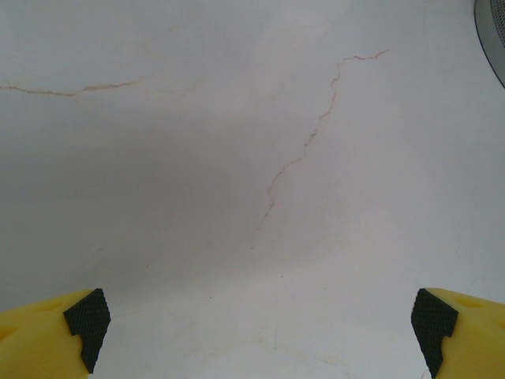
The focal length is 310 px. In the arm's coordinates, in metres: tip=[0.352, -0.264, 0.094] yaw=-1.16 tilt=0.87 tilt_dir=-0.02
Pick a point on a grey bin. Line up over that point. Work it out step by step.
Grey bin: at (484, 20)
Spot straight below the gripper: (193, 299)
Error right in the picture ≈ 0.326 m
Error up in the picture ≈ 0.301 m
Picture right, in the arm's axes = (cos(yaw), sin(yaw)) = (cos(-1.16), sin(-1.16)) = (0.399, -0.917)
Picture up, in the arm's axes = (-sin(yaw), cos(yaw)) = (0.917, 0.399)
Move = error right × picture right + error up × picture up = 0.326 × (0.399, -0.917) + 0.301 × (0.917, 0.399) = (0.406, -0.179) m
New position = tip + move = (0.352, -0.264) + (0.406, -0.179) = (0.758, -0.443) m
Length of the move = √(0.406² + (-0.179)²) = 0.444 m
Lined up before the move (within 0.02 m)? 0.444 ≥ 0.02, so no
